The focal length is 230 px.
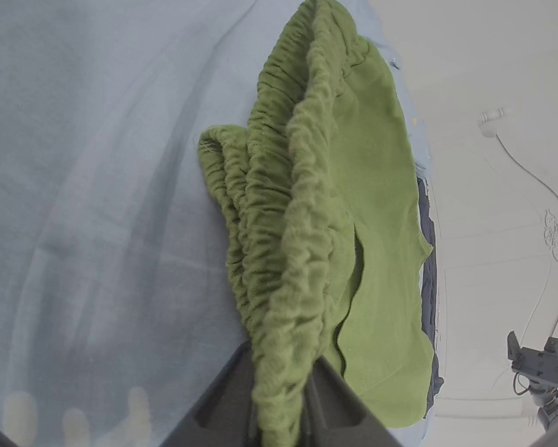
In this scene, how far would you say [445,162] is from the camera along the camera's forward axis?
3.220ft

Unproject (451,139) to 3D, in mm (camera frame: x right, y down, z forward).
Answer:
(921, -448, 989)

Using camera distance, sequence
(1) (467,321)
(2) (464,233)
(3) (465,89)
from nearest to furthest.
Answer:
(1) (467,321)
(2) (464,233)
(3) (465,89)

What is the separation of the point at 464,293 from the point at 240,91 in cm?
105.9

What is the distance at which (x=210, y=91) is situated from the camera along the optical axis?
0.320ft

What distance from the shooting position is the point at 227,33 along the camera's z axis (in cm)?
11.0

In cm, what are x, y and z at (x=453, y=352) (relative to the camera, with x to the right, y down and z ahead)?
(68.9, 50.5, 68.2)

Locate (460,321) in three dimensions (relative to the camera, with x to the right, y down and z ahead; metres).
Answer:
(0.723, 0.391, 0.713)

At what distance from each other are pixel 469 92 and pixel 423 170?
93.5 cm

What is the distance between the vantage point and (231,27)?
11.4 cm

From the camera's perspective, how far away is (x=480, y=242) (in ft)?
2.50

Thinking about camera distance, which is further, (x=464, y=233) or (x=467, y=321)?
(x=464, y=233)

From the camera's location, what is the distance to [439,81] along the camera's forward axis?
47.24 inches

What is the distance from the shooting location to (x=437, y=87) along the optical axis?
119.8 centimetres

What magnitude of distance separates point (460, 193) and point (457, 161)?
0.18 meters

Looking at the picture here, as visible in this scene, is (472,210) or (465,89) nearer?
(472,210)

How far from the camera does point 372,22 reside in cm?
41.1

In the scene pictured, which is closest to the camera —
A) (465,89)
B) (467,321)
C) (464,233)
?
(467,321)

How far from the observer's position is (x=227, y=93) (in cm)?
10.5

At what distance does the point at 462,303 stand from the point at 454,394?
0.37 m

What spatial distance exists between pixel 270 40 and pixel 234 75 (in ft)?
0.24

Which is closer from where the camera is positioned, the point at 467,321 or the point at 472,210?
the point at 467,321

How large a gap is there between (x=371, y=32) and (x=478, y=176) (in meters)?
0.89
